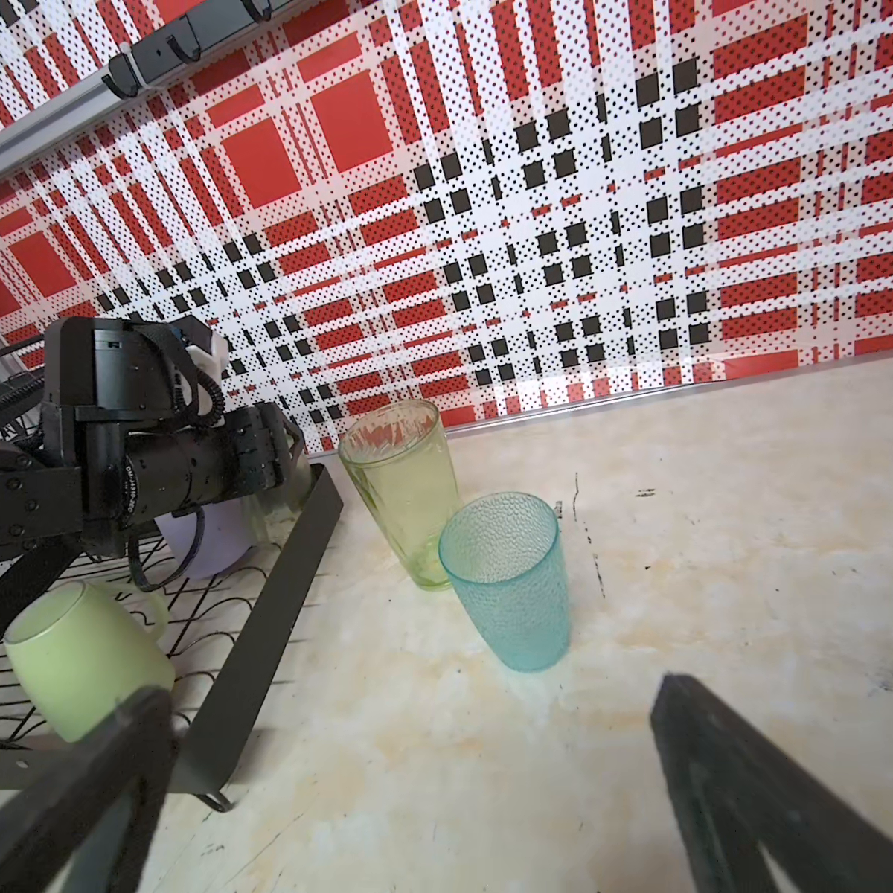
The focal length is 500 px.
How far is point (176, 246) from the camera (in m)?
0.637
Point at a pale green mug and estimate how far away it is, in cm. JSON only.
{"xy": [85, 655], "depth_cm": 35.8}
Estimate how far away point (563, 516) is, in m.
0.462
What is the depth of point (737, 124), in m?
0.455
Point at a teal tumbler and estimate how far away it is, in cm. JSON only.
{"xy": [532, 624], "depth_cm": 31.4}
